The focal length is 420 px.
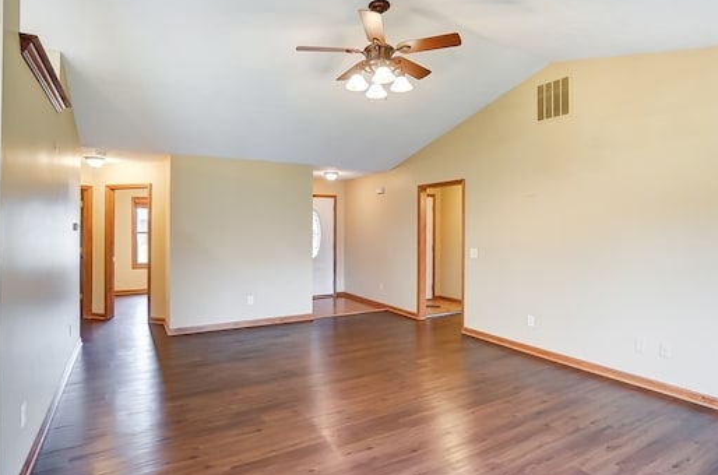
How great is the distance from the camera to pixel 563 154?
14.0ft

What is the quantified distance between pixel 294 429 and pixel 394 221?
4.55 meters

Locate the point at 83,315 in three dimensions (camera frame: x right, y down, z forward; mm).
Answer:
(-4213, 1195, 6747)

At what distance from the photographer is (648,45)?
328 cm

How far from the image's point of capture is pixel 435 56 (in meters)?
3.92

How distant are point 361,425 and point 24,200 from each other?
8.15 ft

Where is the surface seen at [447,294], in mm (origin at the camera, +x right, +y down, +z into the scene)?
(1728, 1093, 7976)

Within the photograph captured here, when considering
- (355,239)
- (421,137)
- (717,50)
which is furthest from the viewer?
(355,239)

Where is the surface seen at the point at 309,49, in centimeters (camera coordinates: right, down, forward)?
(-32, -124, 280)

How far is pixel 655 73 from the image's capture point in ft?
11.5

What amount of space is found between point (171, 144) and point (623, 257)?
5.20 metres

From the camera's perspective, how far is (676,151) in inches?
132

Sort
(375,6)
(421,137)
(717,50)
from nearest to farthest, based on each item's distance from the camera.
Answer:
(375,6), (717,50), (421,137)

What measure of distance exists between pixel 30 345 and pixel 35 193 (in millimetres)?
939

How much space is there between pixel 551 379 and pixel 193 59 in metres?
4.30

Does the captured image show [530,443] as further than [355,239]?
No

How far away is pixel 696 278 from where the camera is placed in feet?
10.7

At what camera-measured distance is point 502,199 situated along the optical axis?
5.00m

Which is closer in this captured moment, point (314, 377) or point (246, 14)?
point (246, 14)

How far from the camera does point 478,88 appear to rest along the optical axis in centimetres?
469

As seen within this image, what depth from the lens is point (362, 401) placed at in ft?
11.0

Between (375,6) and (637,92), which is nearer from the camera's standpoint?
(375,6)

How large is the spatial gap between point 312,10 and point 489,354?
12.4 feet
